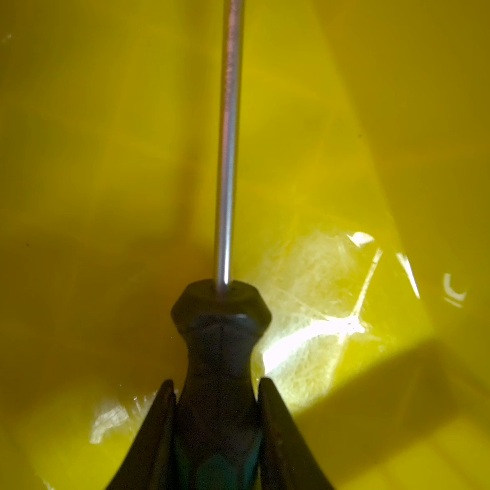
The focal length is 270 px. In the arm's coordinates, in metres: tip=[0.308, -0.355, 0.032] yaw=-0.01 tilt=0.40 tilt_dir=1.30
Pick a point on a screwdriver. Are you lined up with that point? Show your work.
Screwdriver: pixel (204, 443)
Going straight down, the gripper lands at: (220, 394)
Gap right in the picture ≈ -0.007 m
Gap up in the picture ≈ 0.005 m (measured in the arm's xy plane; from this camera angle, the point appears below the landing spot)
Picture right, in the arm's axes = (cos(yaw), sin(yaw)) = (cos(-0.01), sin(-0.01)) = (1.000, -0.010)
Picture up, in the arm's axes = (-sin(yaw), cos(yaw)) = (0.010, 1.000)
Move = gap right · picture right + gap up · picture up = -0.007 · (1.000, -0.010) + 0.005 · (0.010, 1.000) = (-0.007, 0.005) m
Goal = tip + move = (0.308, -0.355) + (-0.007, 0.005) = (0.301, -0.350) m
Distance to move = √((-0.007)² + 0.005²) = 0.009 m
Lined up (within 0.02 m)? 0.009 < 0.02, so yes
